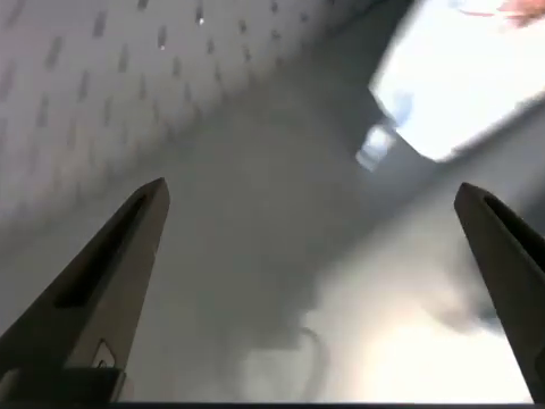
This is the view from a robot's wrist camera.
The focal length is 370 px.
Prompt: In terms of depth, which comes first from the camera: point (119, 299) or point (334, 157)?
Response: Point (119, 299).

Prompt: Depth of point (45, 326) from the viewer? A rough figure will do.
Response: 7 cm.

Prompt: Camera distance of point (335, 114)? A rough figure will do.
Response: 30 cm.

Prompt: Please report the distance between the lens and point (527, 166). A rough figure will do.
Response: 28 cm.

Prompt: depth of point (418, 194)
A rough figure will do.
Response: 28 cm.

